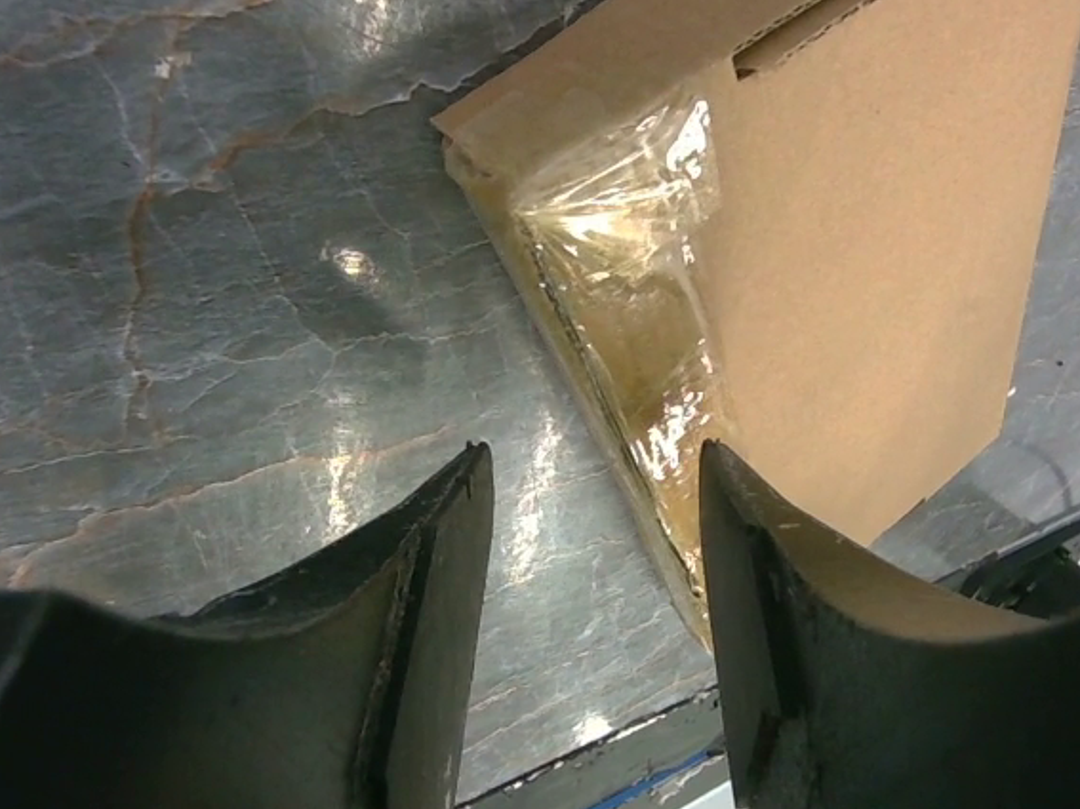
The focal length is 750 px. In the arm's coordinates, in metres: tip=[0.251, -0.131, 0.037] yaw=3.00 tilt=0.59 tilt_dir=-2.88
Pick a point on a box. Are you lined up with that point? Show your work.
Box: pixel (873, 52)
Going straight down, the gripper lands at: (520, 379)
Offset right in the image ≈ 0.050 m
Offset up in the image ≈ 0.073 m
Image right, in the arm's axes = (cos(yaw), sin(yaw)) = (cos(3.00), sin(3.00)) = (-0.990, 0.141)
Image up, in the arm's axes = (-sin(yaw), cos(yaw)) = (-0.141, -0.990)
Move = offset right × image right + offset up × image up = 0.050 × (-0.990, 0.141) + 0.073 × (-0.141, -0.990) = (-0.060, -0.065) m
Target = tip + move = (0.251, -0.131) + (-0.060, -0.065) = (0.191, -0.196) m
Distance to move = √((-0.060)² + (-0.065)²) = 0.088 m
Lined up (within 0.02 m)? 0.088 ≥ 0.02, so no
